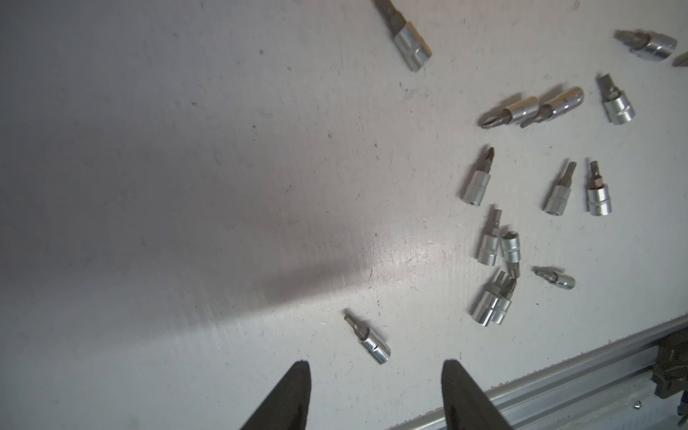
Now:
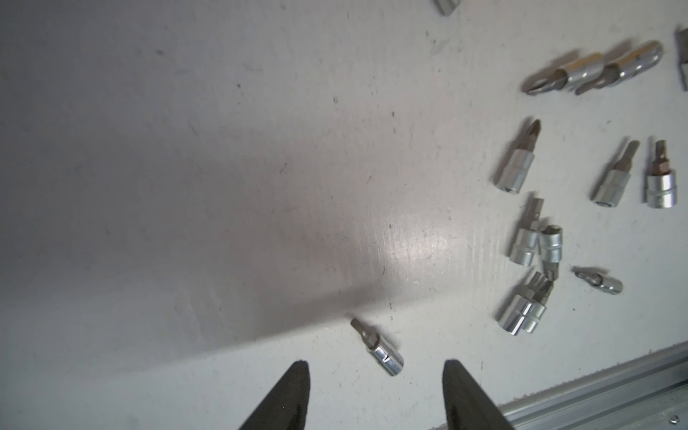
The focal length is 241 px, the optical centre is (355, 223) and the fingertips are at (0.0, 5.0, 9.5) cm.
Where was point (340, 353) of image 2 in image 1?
[335, 346]
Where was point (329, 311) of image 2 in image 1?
[326, 308]
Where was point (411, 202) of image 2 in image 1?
[393, 214]
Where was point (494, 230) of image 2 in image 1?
[463, 237]
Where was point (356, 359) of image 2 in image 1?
[350, 351]
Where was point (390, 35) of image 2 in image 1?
[371, 86]
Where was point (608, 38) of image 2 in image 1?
[543, 84]
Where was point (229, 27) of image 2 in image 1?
[248, 84]
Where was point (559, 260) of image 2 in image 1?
[518, 260]
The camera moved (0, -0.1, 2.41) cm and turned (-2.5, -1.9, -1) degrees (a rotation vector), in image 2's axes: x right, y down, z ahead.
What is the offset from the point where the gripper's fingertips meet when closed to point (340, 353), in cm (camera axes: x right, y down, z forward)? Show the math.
In image 1: (335, 346)
Lens distortion: small
With the camera's turn undone = (335, 346) rotated by (2.5, 1.9, 1) degrees = (341, 332)
Shift in y = 332 - 353 = -21 px
Pixels from centre = 332 - 223 = 109 px
Depth = (focal length * move down - pixels from centre * move ahead) / shift = (241 * (-0.1) - 109 * 2.41) / (-21) = (-24.1 - 262.69) / (-21) = -286.79 / (-21) = 13.7 cm
Right of the camera ≈ -0.9 cm
Down from the camera ≈ 6.9 cm
Offset = (right, down, depth) - fingertips = (-0.9, 6.9, 13.7) - (0.0, 5.0, 9.5) = (-0.9, 1.9, 4.2) cm
Between the fingers? no
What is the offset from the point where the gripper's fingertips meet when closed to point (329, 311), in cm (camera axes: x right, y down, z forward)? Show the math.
In image 1: (326, 308)
Lens distortion: small
With the camera's turn undone = (326, 308) rotated by (2.5, 1.9, 1) degrees = (333, 296)
Shift in y = 296 - 311 = -15 px
Pixels from centre = 296 - 223 = 73 px
Depth = (focal length * move down - pixels from centre * move ahead) / shift = (241 * (-0.1) - 73 * 2.41) / (-15) = (-24.1 - 175.93) / (-15) = -200.03 / (-15) = 13.3 cm
Right of the camera ≈ -1.4 cm
Down from the camera ≈ 4.5 cm
Offset = (right, down, depth) - fingertips = (-1.4, 4.5, 13.3) - (0.0, 5.0, 9.5) = (-1.4, -0.5, 3.8) cm
Between the fingers? no
